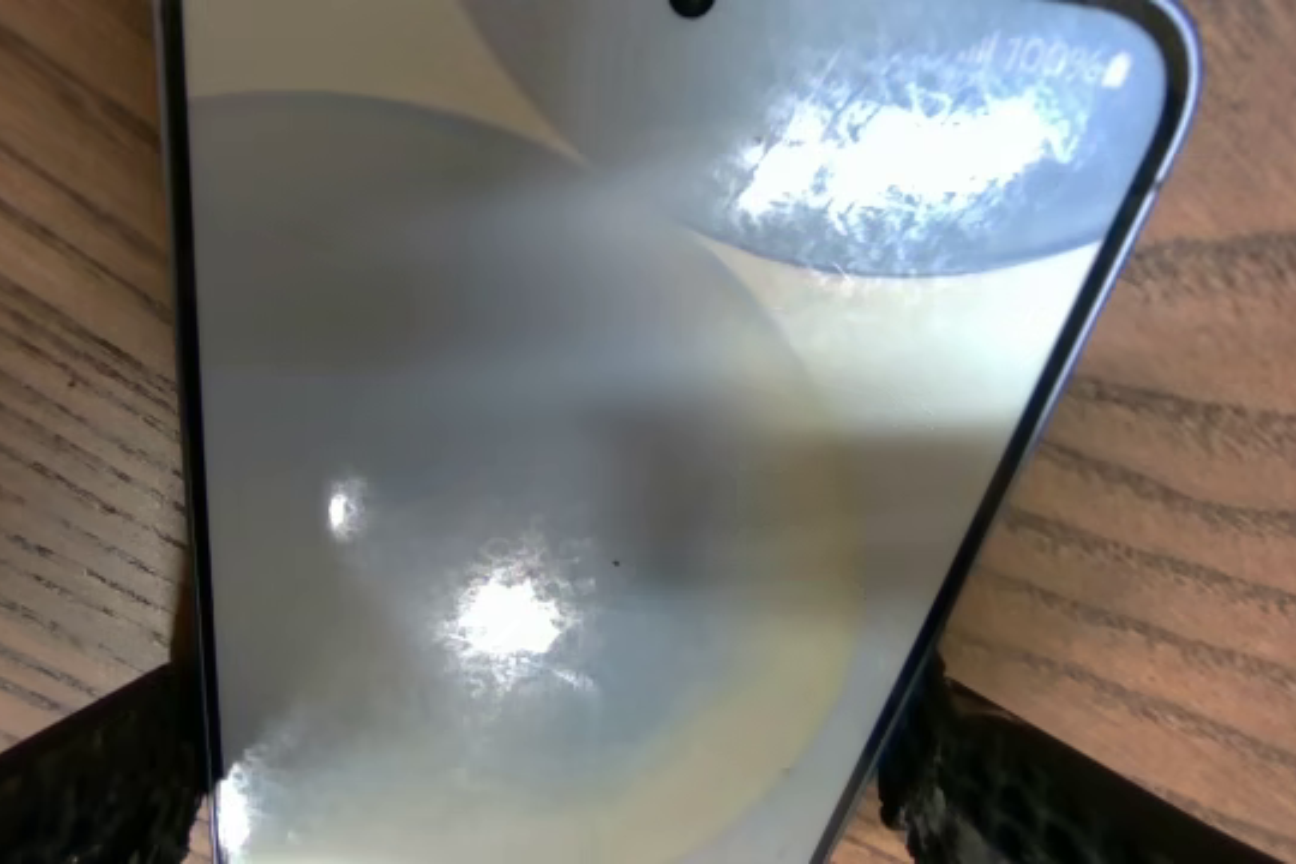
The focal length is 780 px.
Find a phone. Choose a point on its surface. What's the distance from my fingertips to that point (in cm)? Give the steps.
Where the fingertips would meet: at (553, 709), depth: about 9.5 cm
Phone: at (646, 265), depth: about 7.0 cm
Forward = object depth - fingertip depth = 7.0 - 9.5 = -2.5 cm
Right of the fingertips: about 0.9 cm
Down from the fingertips: about -4.9 cm
Straight-line distance = sqrt(forward^2 + right^2 + down^2) = sqrt((-2.5)^2 + 0.9^2 + (-4.9)^2) = 5.6 cm
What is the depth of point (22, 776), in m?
0.065
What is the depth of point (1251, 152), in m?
0.067
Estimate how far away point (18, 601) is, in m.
0.091
